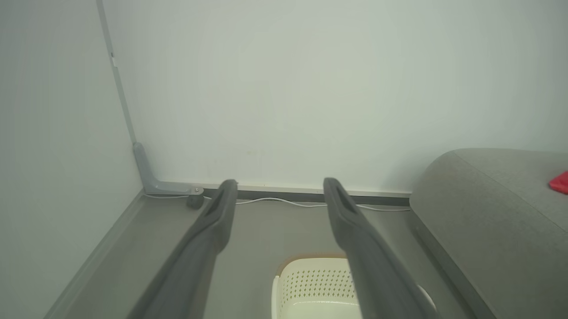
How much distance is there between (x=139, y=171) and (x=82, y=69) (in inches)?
14.26

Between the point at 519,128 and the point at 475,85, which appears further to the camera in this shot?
the point at 519,128

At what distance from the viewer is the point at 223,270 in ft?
2.011

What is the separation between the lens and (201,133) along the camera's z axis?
0.735 m

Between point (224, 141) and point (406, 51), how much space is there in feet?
2.072

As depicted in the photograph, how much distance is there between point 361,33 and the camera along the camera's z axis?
59.0 centimetres

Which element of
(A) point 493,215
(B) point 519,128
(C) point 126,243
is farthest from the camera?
(B) point 519,128

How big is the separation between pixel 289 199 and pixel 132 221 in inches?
22.60

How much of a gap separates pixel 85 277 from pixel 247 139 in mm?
592

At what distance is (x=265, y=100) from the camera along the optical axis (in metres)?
0.683

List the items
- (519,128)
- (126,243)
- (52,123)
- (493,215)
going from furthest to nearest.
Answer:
(519,128), (126,243), (493,215), (52,123)

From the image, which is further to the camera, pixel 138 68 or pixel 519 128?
pixel 519 128

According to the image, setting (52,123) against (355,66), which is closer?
(52,123)

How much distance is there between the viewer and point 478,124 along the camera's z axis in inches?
29.42

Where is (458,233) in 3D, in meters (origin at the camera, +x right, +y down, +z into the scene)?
(0.451, 0.167, 0.550)

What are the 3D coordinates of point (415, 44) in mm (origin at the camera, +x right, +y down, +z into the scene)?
(374, -361, 607)

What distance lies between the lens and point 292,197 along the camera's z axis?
890mm

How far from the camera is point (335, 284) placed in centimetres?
54.1

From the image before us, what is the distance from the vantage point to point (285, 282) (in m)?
0.499

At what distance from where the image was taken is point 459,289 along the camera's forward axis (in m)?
0.561

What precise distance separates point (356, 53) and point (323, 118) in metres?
0.213

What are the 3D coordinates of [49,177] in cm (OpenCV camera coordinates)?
(-48.5, 1.6, 41.9)

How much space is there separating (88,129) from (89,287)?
411mm
